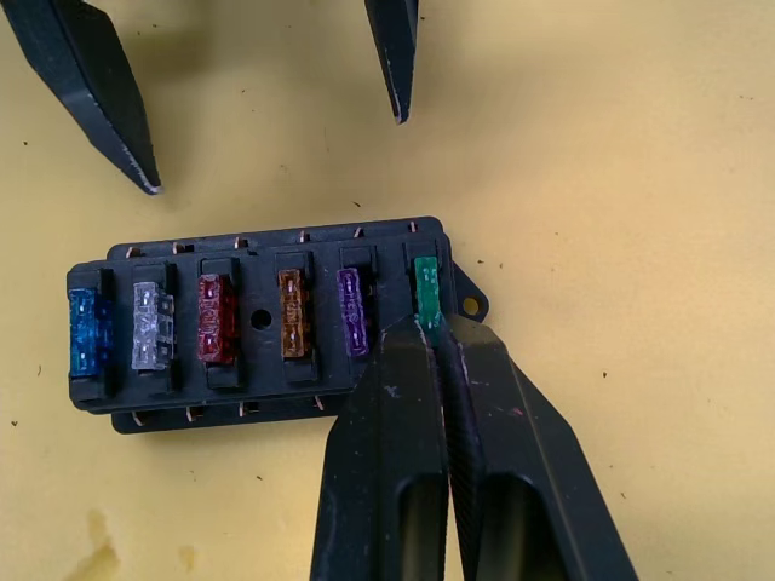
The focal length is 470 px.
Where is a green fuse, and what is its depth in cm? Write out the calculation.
Pixel: (424, 288)
Opposite edges: (426, 256), (430, 329)
Span in pixels = sqrt((430 - 426)^2 + (329 - 256)^2) = 73 px
Physical span: about 1.7 cm
Distance from the camera = focal length * physical span / span in pixels = 470 * 1.7 / 73 = 10.9 cm
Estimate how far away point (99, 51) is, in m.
0.122
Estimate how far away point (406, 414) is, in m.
0.064
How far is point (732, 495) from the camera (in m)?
0.124
